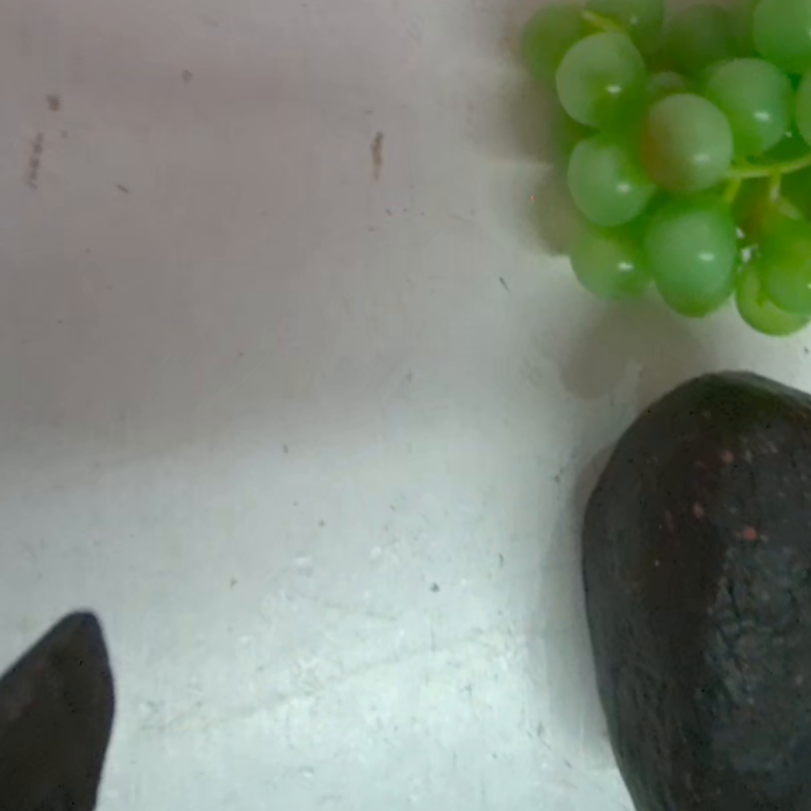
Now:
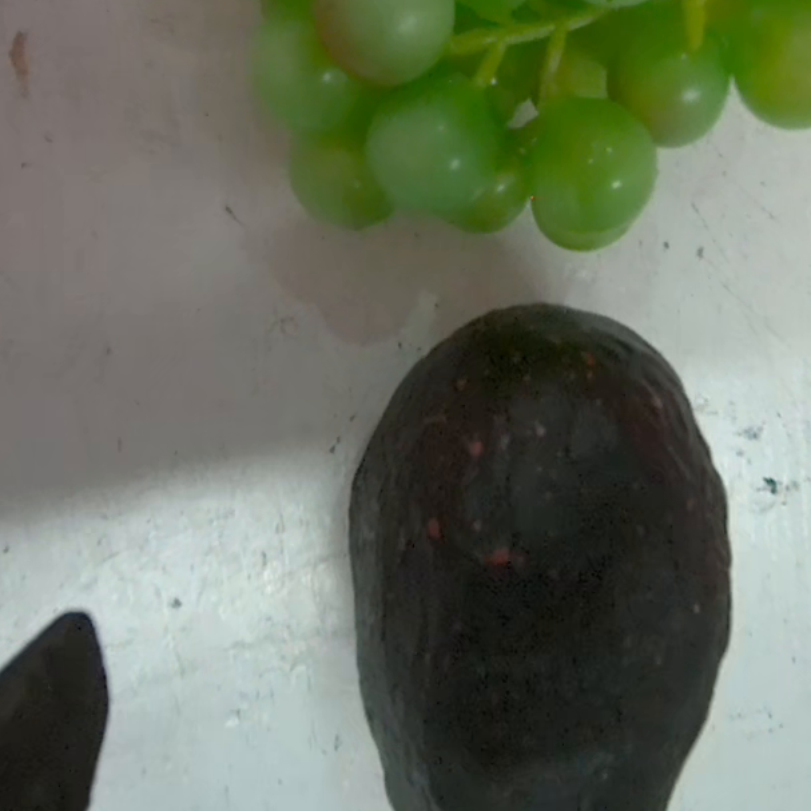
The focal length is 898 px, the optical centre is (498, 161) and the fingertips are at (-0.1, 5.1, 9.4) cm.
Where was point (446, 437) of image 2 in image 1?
[701, 449]
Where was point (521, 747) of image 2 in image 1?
[753, 685]
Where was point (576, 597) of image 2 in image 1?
[798, 575]
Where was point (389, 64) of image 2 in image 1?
[687, 180]
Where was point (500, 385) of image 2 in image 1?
[738, 416]
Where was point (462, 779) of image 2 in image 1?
[703, 708]
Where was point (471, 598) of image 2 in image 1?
[729, 563]
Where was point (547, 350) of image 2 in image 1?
[768, 397]
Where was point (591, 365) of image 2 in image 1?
[800, 411]
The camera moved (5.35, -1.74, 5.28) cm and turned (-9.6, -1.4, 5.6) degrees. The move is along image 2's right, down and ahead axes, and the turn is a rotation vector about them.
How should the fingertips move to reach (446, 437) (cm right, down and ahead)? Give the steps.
Same point in image 1: (701, 449)
Lens distortion: small
Without the rotation = (701, 449) rotated by (9.6, 1.4, -5.6) degrees = (736, 270)
Disparity in x = 736 − 446 = 290 px
Pixels from centre = 736 − 498 = 238 px
Depth = (focal length × move right − pixels from centre × move ahead) ÷ disparity = (898 × 5.35 − 238 × 5.28) ÷ 290 = (4804.3 − 1256.64) ÷ 290 = 3547.66 ÷ 290 = 12.2 cm
Right of the camera ≈ -0.7 cm
Down from the camera ≈ 3.5 cm
From the fingertips = (right, down, depth) − fingertips = (-0.7, 3.5, 12.2) − (-0.1, 5.1, 9.4) = (-0.6, -1.6, 2.8) cm
Between the fingers? no
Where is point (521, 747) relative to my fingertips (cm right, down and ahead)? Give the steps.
Same point in image 1: (753, 685)
Lens distortion: small
Without the rotation = (753, 685) rotated by (9.6, 1.4, -5.6) degrees = (796, 477)
Disparity in x = 796 − 521 = 275 px
Pixels from centre = 796 − 498 = 298 px
Depth = (focal length × move right − pixels from centre × move ahead) ÷ disparity = (898 × 5.35 − 298 × 5.28) ÷ 275 = (4804.3 − 1573.44) ÷ 275 = 3230.86 ÷ 275 = 11.7 cm
Right of the camera ≈ 0.3 cm
Down from the camera ≈ 7.1 cm
From the fingertips = (right, down, depth) − fingertips = (0.3, 7.1, 11.7) − (-0.1, 5.1, 9.4) = (0.4, 2.0, 2.3) cm
Between the fingers? no
